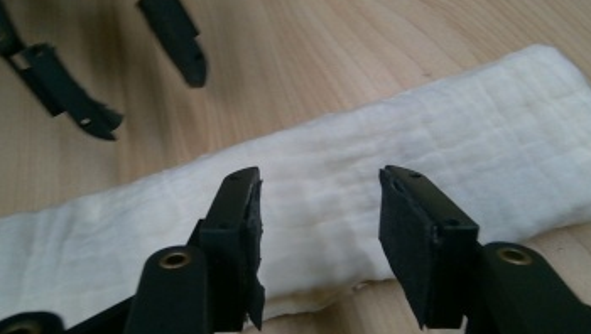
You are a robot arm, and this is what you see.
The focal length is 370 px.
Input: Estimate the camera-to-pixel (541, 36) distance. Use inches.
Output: 7.1
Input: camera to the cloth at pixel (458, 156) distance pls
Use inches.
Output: 6.1
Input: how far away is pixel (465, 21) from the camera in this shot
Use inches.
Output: 7.4
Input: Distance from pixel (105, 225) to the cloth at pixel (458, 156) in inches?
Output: 5.9
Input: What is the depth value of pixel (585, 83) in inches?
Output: 6.5
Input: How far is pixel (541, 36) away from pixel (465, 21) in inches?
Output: 1.4
